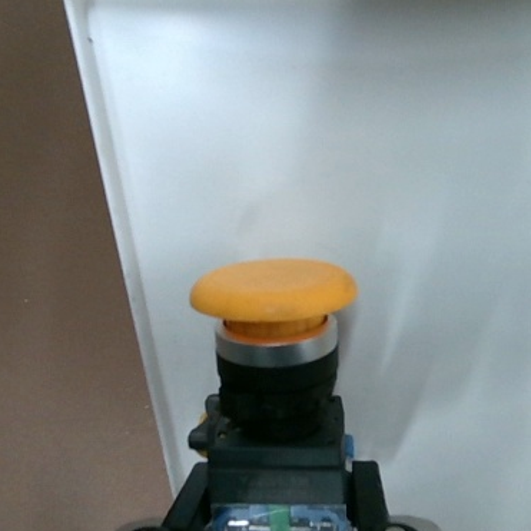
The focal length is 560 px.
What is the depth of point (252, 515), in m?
0.136
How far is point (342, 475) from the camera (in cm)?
13.4
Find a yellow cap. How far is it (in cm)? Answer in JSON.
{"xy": [284, 296], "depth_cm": 13.9}
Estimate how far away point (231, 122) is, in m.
0.199
